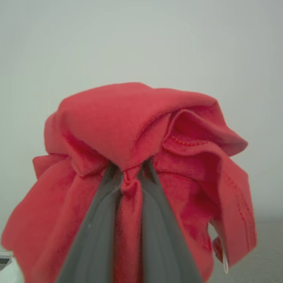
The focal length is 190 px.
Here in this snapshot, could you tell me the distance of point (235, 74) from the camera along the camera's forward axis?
480 mm

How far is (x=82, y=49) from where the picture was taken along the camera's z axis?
43.2 cm

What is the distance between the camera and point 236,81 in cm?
48.6

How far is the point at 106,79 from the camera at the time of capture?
0.458 m

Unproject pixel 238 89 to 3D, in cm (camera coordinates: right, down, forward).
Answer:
(24.0, -12.7, 49.3)

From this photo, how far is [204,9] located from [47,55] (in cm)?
36.2

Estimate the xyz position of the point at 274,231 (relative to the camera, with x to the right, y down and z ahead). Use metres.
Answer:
(0.338, 0.230, 0.491)

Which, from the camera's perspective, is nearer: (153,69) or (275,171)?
(153,69)

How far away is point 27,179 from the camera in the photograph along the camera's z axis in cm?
51.8

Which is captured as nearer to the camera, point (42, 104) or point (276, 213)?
point (42, 104)

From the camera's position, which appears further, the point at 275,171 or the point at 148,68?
the point at 275,171

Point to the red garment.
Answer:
[126,117]

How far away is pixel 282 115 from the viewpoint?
0.526 m

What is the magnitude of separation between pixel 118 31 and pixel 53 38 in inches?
5.78

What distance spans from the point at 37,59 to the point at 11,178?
0.337 meters

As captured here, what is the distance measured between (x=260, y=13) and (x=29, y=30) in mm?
513

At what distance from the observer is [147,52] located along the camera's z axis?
447 millimetres

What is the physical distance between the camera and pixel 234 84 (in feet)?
1.602
